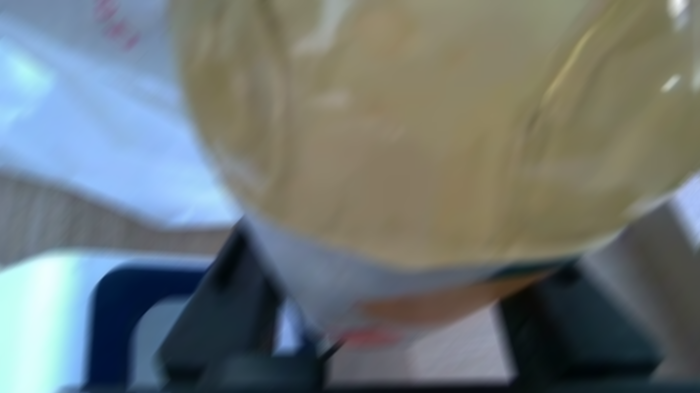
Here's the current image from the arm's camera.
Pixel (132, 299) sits 4 in from the camera.
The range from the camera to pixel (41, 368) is 3 in.
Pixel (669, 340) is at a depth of 8 in.
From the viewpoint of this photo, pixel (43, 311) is 4 in away.
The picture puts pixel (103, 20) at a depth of 8 in.
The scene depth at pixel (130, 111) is 7 in.
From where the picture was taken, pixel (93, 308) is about 4 in away.
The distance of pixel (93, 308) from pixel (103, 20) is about 7 in.
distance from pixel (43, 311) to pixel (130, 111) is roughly 5 in
